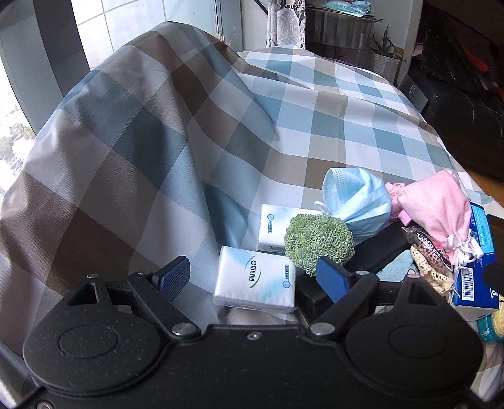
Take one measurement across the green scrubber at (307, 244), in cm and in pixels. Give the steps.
Actual span ≈ 6.2 cm
Edges: (285, 253), (348, 229)
Span in the image = √((348 − 285)² + (253 − 229)²) = 67 px
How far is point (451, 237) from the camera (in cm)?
17.3
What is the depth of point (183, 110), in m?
0.251
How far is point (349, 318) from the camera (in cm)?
6.5
